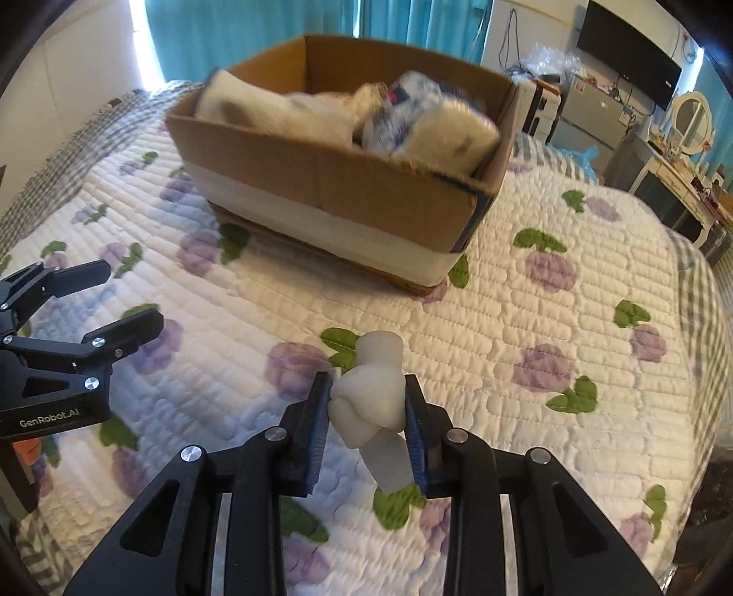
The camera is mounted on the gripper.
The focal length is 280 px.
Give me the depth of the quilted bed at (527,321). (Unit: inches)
About 7.2 in.
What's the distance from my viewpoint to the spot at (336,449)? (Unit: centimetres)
About 14.4 cm.
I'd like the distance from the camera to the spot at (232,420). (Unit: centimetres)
About 14.3 cm.
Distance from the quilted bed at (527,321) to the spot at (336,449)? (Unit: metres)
About 0.157 m.
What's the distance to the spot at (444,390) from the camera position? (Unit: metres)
About 0.168 m.
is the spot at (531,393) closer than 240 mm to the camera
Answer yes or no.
Yes.
